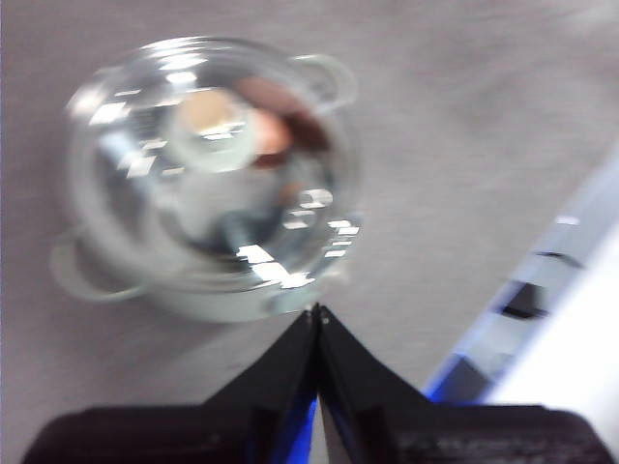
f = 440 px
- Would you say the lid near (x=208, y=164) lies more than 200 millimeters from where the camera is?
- yes
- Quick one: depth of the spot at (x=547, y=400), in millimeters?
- 463 millimeters
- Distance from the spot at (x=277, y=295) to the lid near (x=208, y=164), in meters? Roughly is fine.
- 0.12 meters
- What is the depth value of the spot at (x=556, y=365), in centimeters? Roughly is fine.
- 48 centimeters
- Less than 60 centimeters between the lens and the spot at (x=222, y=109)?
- yes
